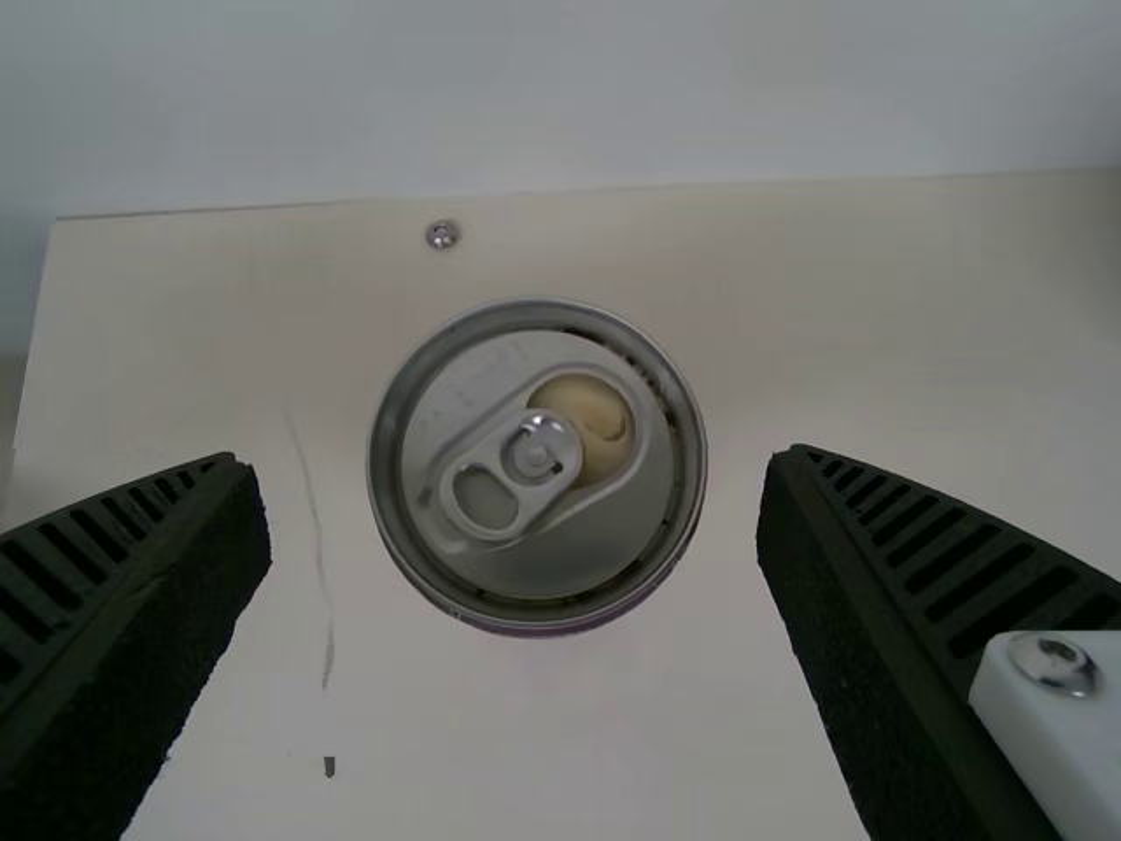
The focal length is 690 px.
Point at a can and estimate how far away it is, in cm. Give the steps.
Position in the image: (538, 447)
Opposite edges: (368, 466), (706, 466)
Apparent size = 706 - 368 = 338 px
Real size ≈ 5.4 cm
Distance = focal length × real size / apparent size = 690 × 5.4 / 338 = 11.0 cm
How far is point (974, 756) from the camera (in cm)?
6.1
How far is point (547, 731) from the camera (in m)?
0.235
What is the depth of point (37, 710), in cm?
6.5
